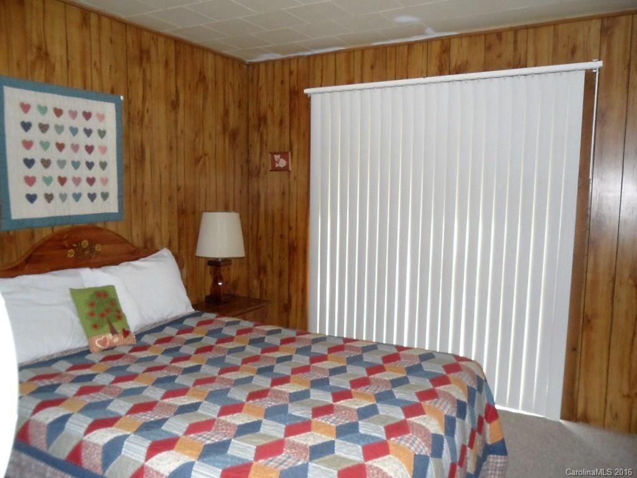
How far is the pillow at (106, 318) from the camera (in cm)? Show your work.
Opposite edges: (92, 287), (113, 348)
Real size: about 34.6 cm
Apparent size = sqrt((113 - 92)^2 + (348 - 287)^2) = 65 px
Focal length: about 500 px
Depth = focal length * real size / apparent size = 500 * 34.6 / 65 = 266.2 cm
